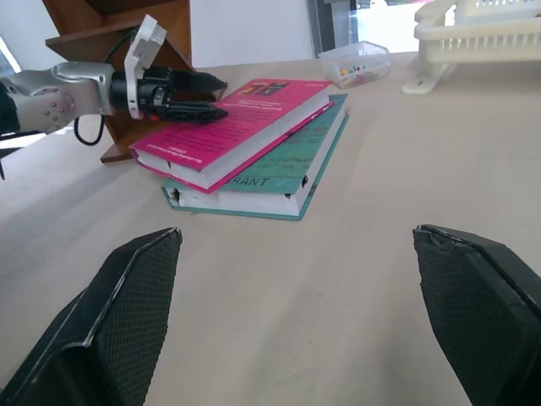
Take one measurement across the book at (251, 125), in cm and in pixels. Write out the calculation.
Physical size: about 23.8 cm
Opposite edges: (160, 173), (327, 86)
Size in pixels = sqrt((327 - 160)^2 + (173 - 86)^2) = 188 px
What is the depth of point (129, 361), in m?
0.07
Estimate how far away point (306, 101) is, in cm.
41.1
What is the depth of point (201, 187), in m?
0.34
